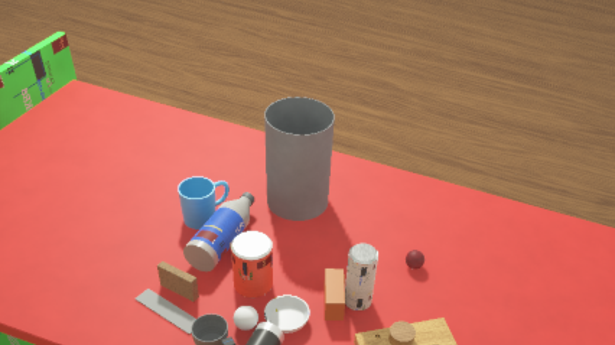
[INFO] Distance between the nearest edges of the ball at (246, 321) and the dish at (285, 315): 11 millimetres
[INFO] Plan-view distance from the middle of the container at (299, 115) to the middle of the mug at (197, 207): 216 millimetres
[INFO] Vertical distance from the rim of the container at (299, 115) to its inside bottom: 221 millimetres
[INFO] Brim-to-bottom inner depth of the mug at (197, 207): 82 millimetres
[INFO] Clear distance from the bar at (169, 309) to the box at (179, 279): 21 millimetres
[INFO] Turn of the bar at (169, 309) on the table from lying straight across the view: 37°
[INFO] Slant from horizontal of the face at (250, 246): 0°
